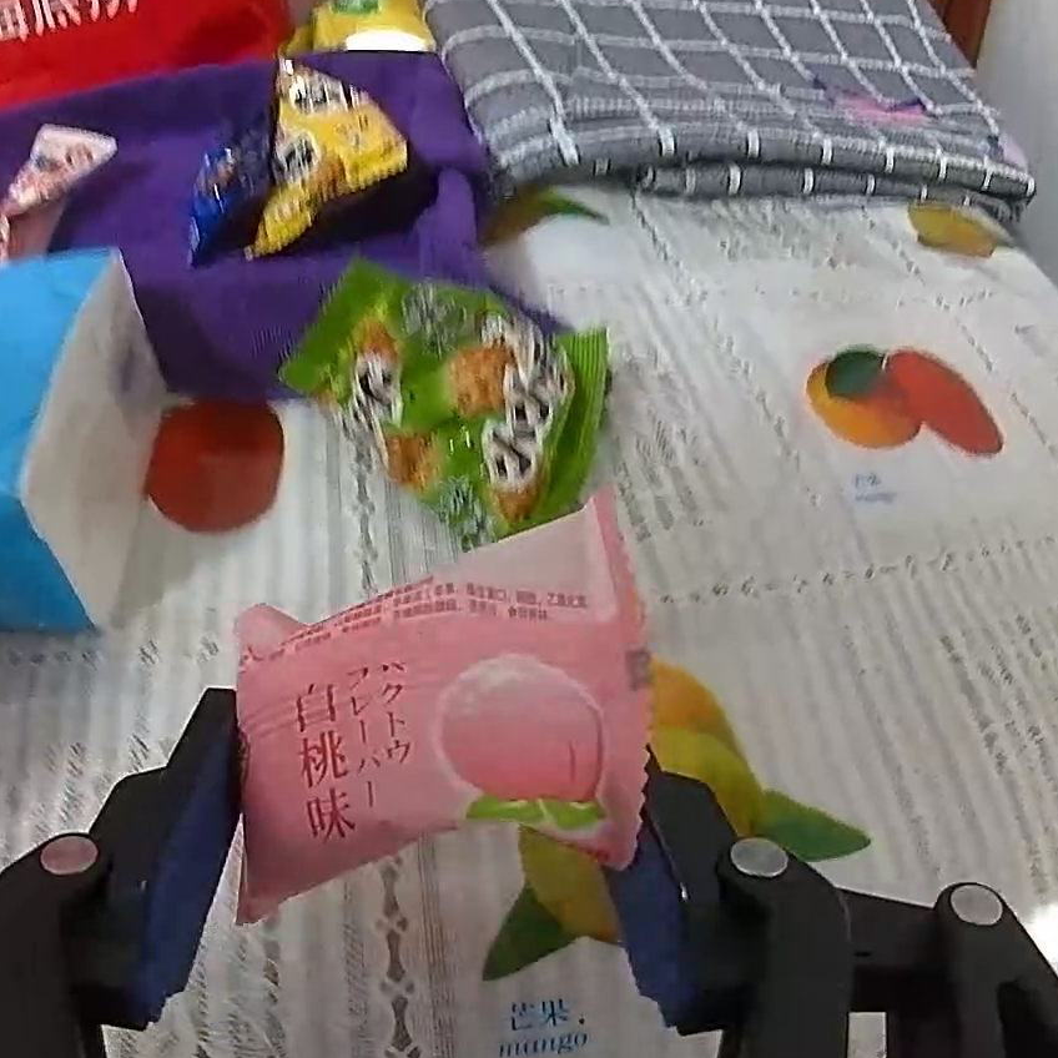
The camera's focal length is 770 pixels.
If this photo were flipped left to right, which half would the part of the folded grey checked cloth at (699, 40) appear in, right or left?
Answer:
left
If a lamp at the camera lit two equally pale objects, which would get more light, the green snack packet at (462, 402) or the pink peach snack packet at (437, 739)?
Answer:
the pink peach snack packet
